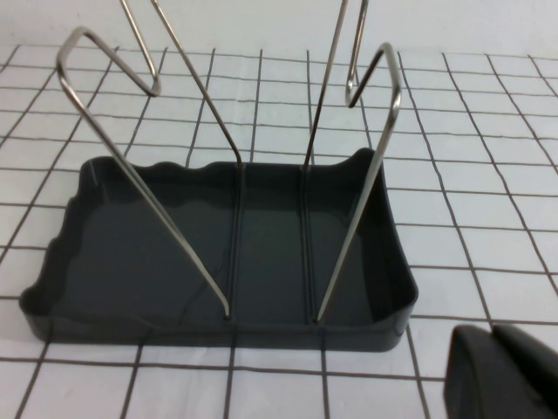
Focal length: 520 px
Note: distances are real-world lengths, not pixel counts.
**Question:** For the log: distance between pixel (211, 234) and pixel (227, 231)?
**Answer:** In the real scene, pixel (211, 234) and pixel (227, 231) are separated by 13 mm, point to point.

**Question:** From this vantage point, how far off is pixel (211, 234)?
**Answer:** Relative to the camera, pixel (211, 234) sits at a depth of 423 mm.

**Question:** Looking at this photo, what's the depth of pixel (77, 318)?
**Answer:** Judging by eye, pixel (77, 318) is 347 mm from the camera.

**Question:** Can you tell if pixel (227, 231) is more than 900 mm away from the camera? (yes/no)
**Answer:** no

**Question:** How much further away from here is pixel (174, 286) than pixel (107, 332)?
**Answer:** Compared with pixel (107, 332), pixel (174, 286) is farther from the lens by 52 mm.

